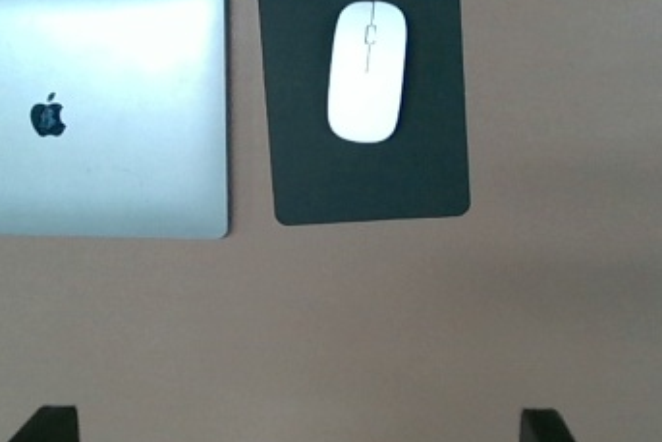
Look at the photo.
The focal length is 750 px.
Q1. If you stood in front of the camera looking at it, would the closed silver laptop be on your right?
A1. yes

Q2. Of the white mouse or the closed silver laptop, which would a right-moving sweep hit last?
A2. the white mouse

